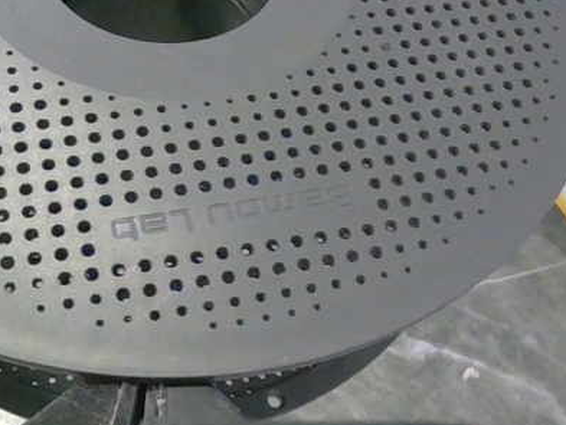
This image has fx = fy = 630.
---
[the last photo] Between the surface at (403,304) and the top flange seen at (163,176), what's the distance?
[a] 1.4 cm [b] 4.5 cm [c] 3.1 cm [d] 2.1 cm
b
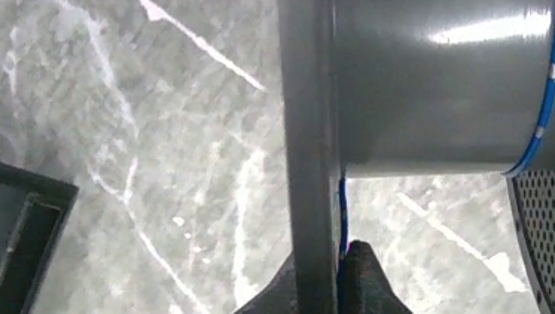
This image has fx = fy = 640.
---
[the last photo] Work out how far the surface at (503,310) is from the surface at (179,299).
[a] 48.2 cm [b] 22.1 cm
b
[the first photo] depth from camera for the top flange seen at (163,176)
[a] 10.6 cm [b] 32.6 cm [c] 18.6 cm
a
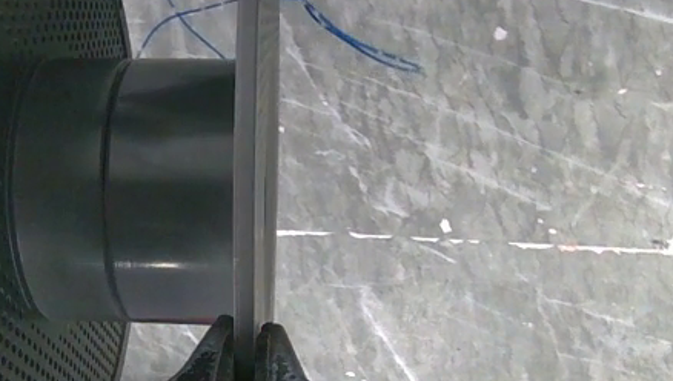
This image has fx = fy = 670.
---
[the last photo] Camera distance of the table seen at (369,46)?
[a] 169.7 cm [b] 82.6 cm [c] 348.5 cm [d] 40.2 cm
d
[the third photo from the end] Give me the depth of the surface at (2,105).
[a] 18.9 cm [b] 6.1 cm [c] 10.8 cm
c
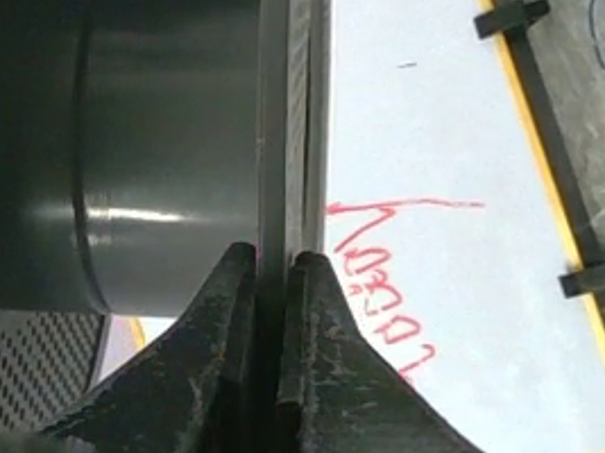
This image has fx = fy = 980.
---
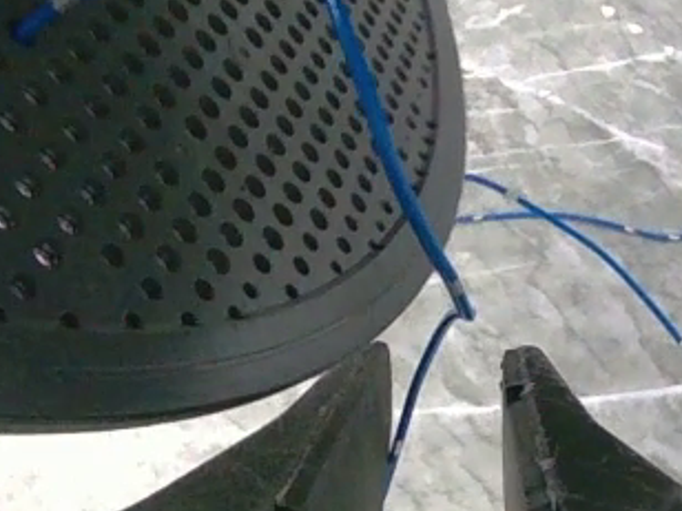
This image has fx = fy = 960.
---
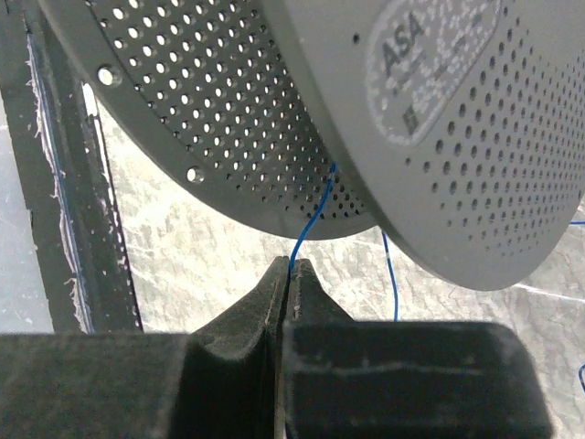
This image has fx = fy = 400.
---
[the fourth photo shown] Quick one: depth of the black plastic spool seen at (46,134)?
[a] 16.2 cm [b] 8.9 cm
a
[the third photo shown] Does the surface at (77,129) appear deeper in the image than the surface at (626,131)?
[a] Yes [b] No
b
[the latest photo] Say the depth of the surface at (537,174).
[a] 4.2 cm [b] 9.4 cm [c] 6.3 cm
b
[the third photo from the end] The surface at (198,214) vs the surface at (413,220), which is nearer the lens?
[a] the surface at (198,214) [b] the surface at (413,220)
a
